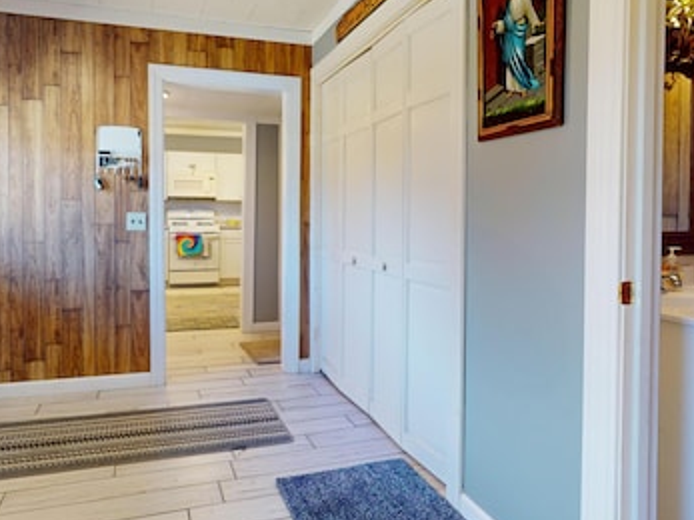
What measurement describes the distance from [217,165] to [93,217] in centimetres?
462

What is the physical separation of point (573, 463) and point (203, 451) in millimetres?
1615

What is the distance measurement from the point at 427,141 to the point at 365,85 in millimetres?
750

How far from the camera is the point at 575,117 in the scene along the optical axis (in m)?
1.44

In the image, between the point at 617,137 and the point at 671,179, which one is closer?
the point at 617,137

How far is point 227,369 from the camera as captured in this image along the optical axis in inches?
142

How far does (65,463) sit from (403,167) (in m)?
2.13

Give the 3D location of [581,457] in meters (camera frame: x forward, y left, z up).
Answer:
(1.51, -0.63, -0.54)

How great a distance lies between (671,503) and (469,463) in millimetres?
597

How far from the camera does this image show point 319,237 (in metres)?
3.50

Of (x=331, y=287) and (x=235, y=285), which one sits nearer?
(x=331, y=287)

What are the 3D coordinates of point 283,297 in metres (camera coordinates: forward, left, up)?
(3.59, 0.51, -0.27)

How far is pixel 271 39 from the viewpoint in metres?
3.25

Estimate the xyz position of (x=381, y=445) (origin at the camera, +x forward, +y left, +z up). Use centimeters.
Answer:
(257, -14, -92)

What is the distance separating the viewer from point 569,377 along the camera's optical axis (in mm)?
1527

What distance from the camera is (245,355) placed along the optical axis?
13.1 ft

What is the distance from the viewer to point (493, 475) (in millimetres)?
1867

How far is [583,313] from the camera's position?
1.45 meters

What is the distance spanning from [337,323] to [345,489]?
1307mm

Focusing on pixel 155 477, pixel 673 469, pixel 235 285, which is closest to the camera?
pixel 673 469

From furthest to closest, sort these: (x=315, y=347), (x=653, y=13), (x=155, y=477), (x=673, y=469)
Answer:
(x=315, y=347) > (x=155, y=477) > (x=673, y=469) > (x=653, y=13)

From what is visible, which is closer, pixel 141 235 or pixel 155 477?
pixel 155 477

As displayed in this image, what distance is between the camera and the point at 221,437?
8.23 ft
